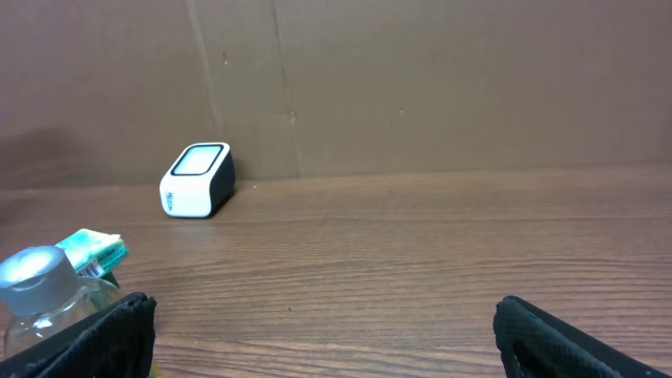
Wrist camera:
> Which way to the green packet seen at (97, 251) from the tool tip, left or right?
Left.
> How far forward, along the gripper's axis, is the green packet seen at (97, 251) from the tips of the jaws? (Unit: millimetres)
161 millimeters.
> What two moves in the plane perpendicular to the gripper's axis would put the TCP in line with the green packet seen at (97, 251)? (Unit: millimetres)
Left 198 millimeters; down 94 millimeters.
